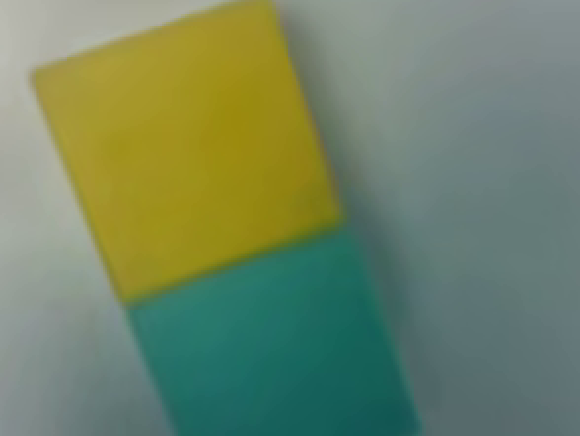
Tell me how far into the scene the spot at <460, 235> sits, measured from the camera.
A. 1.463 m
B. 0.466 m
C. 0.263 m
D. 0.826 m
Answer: C
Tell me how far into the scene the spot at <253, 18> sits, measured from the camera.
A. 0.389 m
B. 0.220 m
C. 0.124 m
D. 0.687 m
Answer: B
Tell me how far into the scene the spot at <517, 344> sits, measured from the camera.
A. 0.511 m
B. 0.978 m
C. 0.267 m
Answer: C
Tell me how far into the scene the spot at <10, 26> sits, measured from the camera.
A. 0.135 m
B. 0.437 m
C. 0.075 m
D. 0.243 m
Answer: D
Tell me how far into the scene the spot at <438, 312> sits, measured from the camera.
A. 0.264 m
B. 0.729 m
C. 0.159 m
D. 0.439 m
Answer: A
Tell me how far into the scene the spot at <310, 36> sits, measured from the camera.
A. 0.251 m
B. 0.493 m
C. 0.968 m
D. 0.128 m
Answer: A
